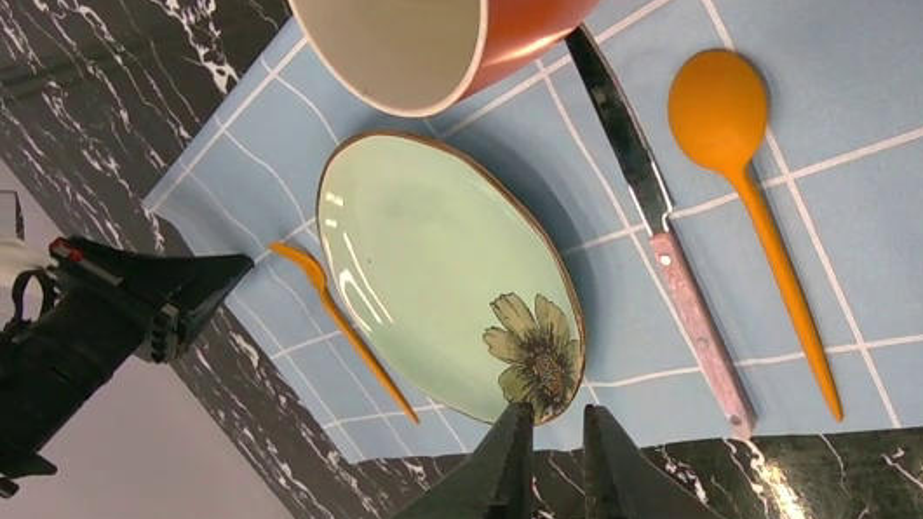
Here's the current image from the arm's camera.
Q: Suppose someone at the camera is told the slim orange utensil seen at (303, 260) is rightward of the spoon seen at (718, 94). Were they told the truth?
A: no
Q: In image coordinates where x increases rightward, what sign, negative or positive, does the horizontal displacement from the spoon seen at (718, 94) to the slim orange utensil seen at (303, 260) have?
A: negative
Q: If your eyes travel up the frame, which of the slim orange utensil seen at (303, 260) or the spoon seen at (718, 94) is the final one they meet?
A: the spoon
Q: Rejecting the object shown higher in the frame, which of the slim orange utensil seen at (303, 260) or the spoon seen at (718, 94) would be chosen?
A: the slim orange utensil
Q: A laser rangefinder at the camera fires one pulse that strikes both the spoon seen at (718, 94) and the slim orange utensil seen at (303, 260). Does the reflection off the spoon seen at (718, 94) come back later?
A: no
